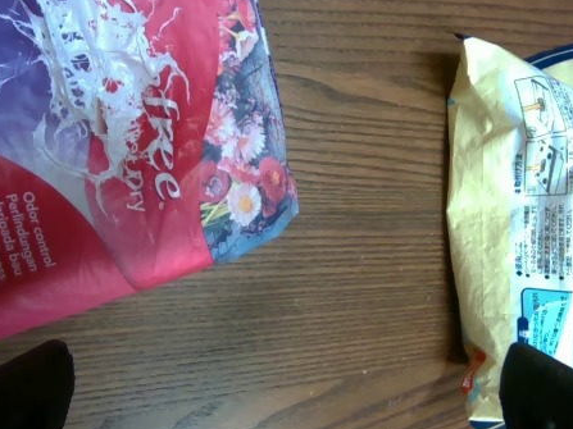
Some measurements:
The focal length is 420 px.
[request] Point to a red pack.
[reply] (100, 153)
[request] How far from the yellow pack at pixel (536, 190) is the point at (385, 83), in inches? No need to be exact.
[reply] Approximately 4 inches.
